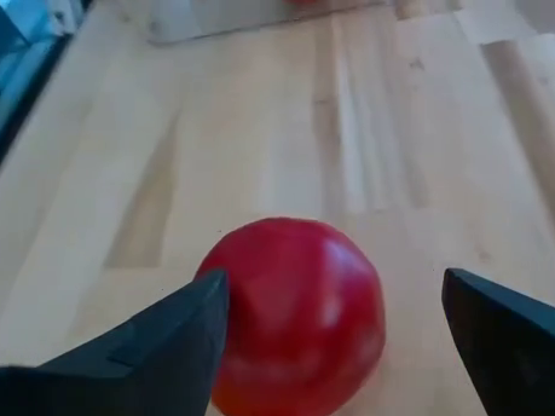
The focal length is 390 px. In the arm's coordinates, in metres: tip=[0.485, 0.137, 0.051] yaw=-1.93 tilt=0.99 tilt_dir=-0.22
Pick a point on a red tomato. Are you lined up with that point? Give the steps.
Red tomato: pixel (293, 317)
Where the gripper would land if it went straight down: (345, 291)
Offset right in the picture ≈ -0.015 m
Offset up in the picture ≈ -0.009 m
Picture right, in the arm's axes = (cos(yaw), sin(yaw)) = (cos(-1.93), sin(-1.93)) = (-0.352, -0.936)
Picture up, in the arm's axes = (-sin(yaw), cos(yaw)) = (0.936, -0.352)
Move = offset right * picture right + offset up * picture up = -0.015 * (-0.352, -0.936) + (-0.009) * (0.936, -0.352) = (-0.003, 0.017) m
New position = tip + move = (0.485, 0.137) + (-0.003, 0.017) = (0.482, 0.154) m
Length of the move = sqrt((-0.003)^2 + 0.017^2) = 0.017 m
Lined up (within 0.02 m)? 0.017 < 0.02, so yes
